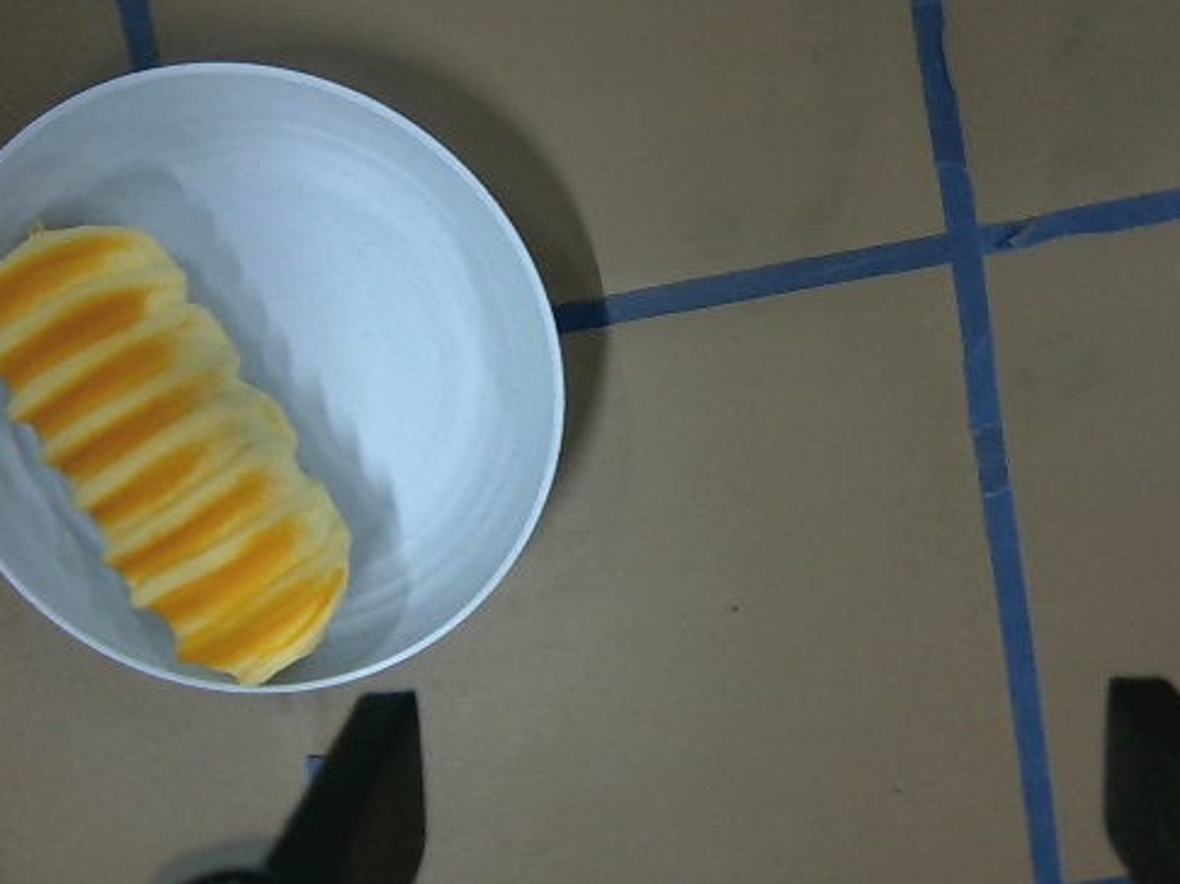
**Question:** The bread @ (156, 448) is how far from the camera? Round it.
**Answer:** approximately 13 in

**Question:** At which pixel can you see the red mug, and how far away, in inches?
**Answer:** not in view

